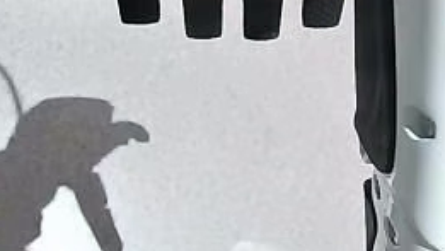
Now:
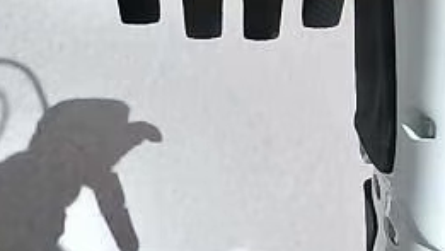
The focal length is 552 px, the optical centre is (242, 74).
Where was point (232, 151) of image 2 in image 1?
[234, 145]
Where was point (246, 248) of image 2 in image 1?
[251, 241]
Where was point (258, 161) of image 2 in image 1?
[260, 155]
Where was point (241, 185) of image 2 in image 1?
[244, 179]
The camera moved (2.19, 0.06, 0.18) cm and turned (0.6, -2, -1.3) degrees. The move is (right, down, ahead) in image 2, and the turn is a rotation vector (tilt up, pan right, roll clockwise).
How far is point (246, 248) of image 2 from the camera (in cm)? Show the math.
Same point in image 1: (251, 241)
Lens distortion: small
Corrected for the turn = (251, 241) rotated by (-0.6, 2, 1.3) degrees = (266, 248)
Parallax in x = 266 - 246 = 20 px
Pixels from centre = 266 - 242 = 24 px
Depth = (focal length × move right - pixels from centre × move ahead) / parallax = (552 × 2.19 - 24 × 0.18) / 20 = (1208.88 - 4.32) / 20 = 1204.56 / 20 = 60.2 cm
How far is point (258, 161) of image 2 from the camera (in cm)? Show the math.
Same point in image 1: (260, 155)
Lens distortion: small
Corrected for the turn = (260, 155) rotated by (-0.6, 2, 1.3) degrees = (277, 162)
Parallax in x = 277 - 258 = 19 px
Pixels from centre = 277 - 242 = 35 px
Depth = (focal length × move right - pixels from centre × move ahead) / parallax = (552 × 2.19 - 35 × 0.18) / 19 = (1208.88 - 6.3) / 19 = 1202.58 / 19 = 63.3 cm
